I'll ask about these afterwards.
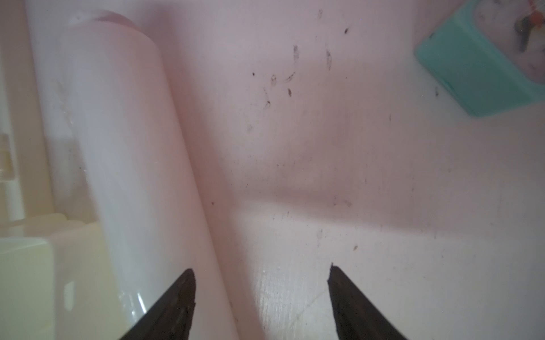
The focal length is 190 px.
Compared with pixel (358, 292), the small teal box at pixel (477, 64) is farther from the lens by three centimetres.
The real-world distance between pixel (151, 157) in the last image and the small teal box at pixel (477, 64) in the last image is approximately nineteen centimetres.
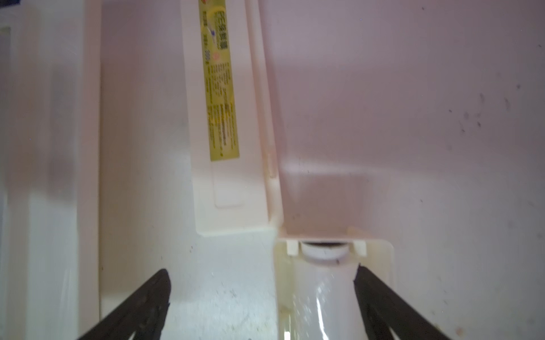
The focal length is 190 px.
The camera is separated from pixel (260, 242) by twenty-one centimetres.
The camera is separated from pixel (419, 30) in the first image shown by thirteen centimetres.
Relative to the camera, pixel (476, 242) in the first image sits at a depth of thirteen centimetres.
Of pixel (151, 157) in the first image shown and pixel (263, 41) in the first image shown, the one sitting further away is pixel (263, 41) in the first image shown.
